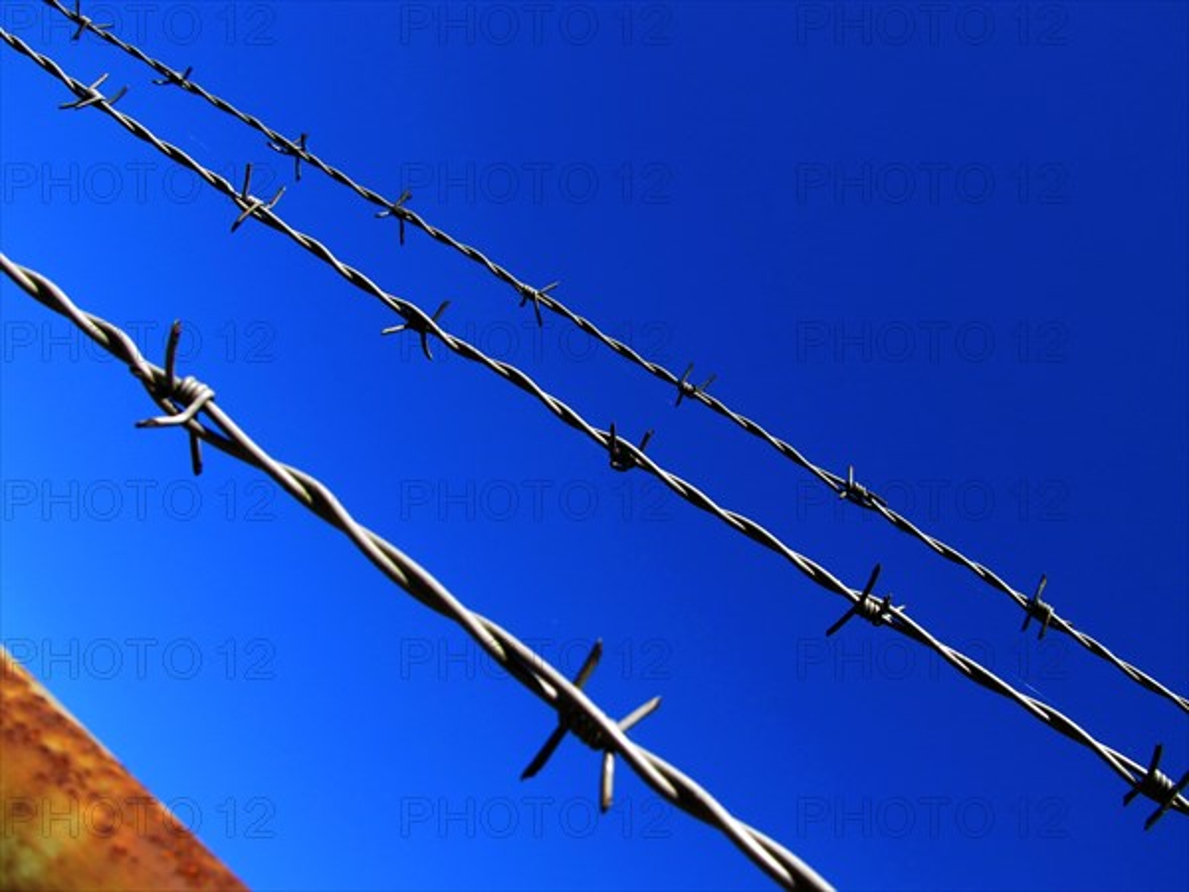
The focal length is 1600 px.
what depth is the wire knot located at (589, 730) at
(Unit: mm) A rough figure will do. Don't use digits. three hundred thirty millimetres
